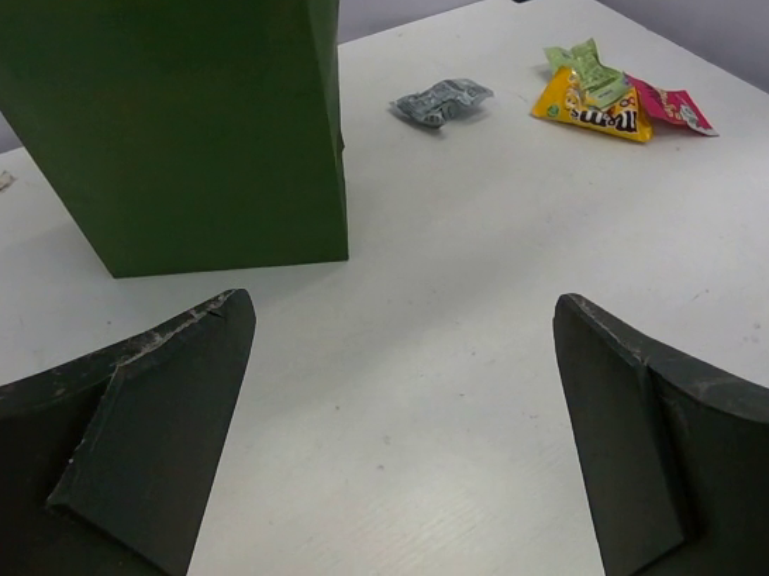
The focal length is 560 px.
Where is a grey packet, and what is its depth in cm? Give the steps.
Position in the image: (448, 97)
Edge pixels: (406, 118), (484, 87)
Size in the image = sqrt((484 - 406)^2 + (118 - 87)^2) = 84 px
Physical size: about 9.7 cm
Depth = focal length * physical size / size in the image = 560 * 9.7 / 84 = 64.7 cm
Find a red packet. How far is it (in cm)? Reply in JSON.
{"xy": [673, 107], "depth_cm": 64.7}
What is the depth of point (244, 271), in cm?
49.6
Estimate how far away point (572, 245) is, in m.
0.53
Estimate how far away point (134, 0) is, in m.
0.29
